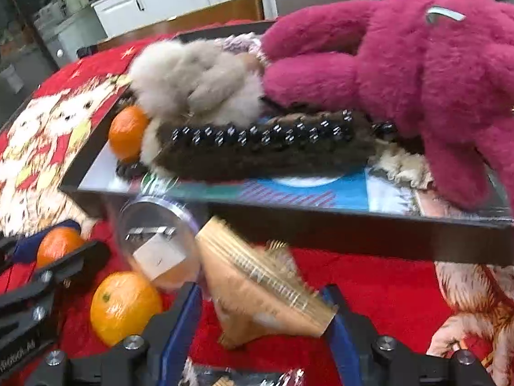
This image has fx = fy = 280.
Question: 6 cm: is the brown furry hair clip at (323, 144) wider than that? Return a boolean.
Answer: False

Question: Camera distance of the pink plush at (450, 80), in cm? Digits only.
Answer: 8.4

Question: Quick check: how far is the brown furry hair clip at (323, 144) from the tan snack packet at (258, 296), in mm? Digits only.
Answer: 81

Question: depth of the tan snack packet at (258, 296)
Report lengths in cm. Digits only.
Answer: 9.2

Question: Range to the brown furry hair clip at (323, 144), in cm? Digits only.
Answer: 13.3

